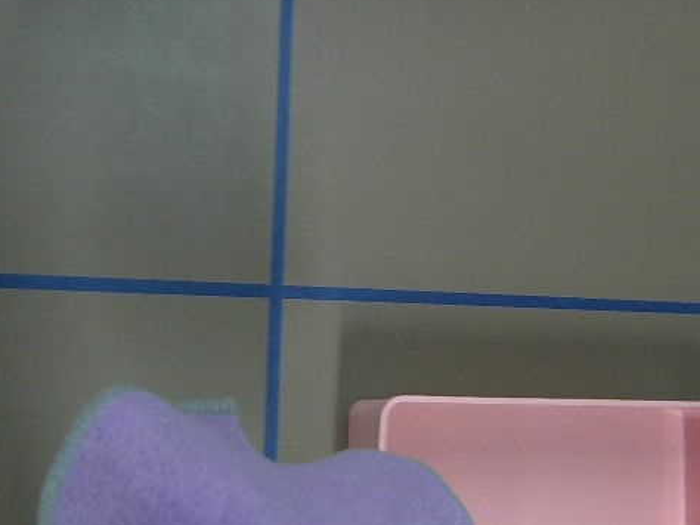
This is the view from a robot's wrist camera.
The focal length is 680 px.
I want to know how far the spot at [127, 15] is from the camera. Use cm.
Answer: 50.2cm.
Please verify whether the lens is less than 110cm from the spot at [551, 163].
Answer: Yes.
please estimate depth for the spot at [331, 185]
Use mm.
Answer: 529mm.
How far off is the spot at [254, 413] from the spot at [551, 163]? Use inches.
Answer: 12.6in.
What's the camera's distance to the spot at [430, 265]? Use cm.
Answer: 54.3cm.
